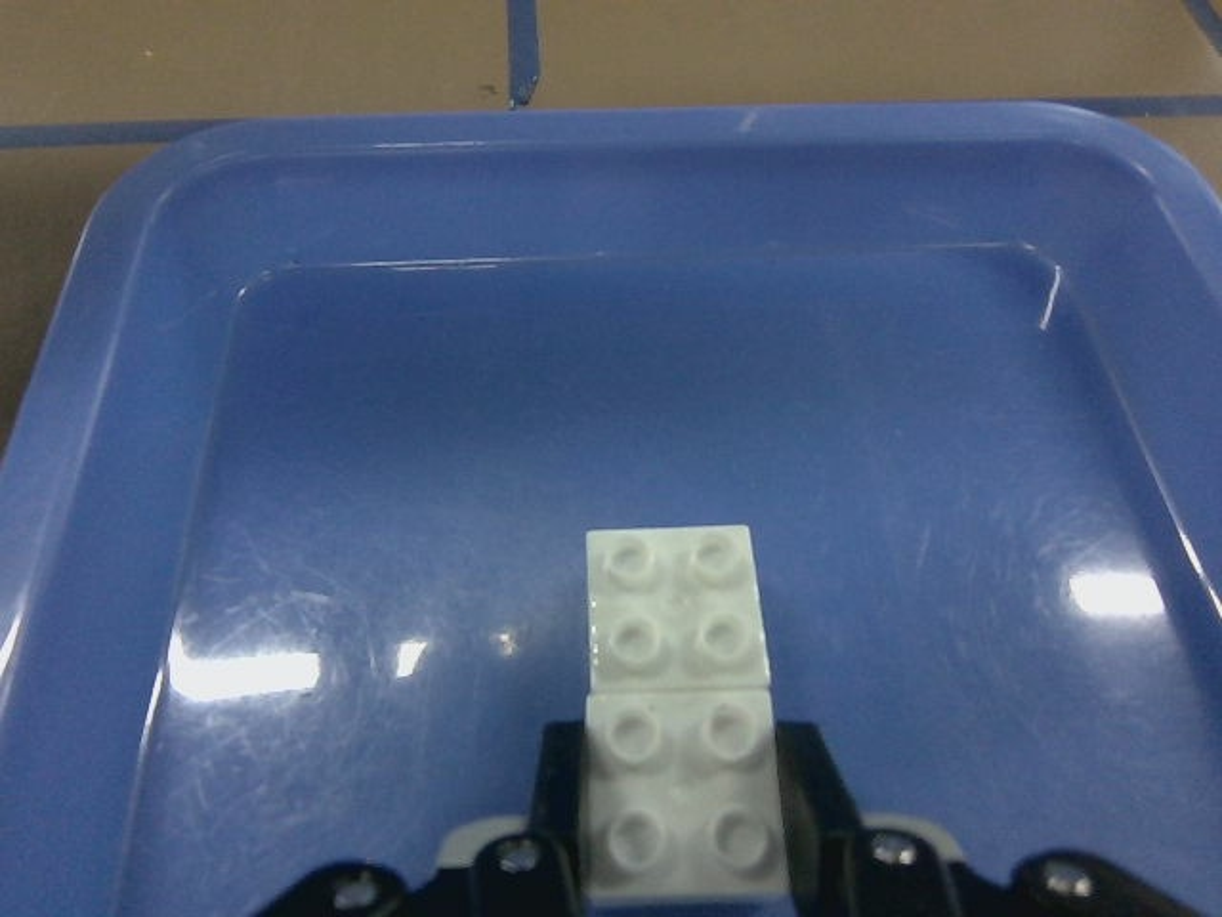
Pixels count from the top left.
Teleop here, how wide is the block located at [676, 625] so I can set the jaws? Reply in plain English.
Answer:
3.1 cm
Depth check: which is nearer the camera, the tray or the block located at [676, 625]? Reply in plain English.
Answer:
It's the block.
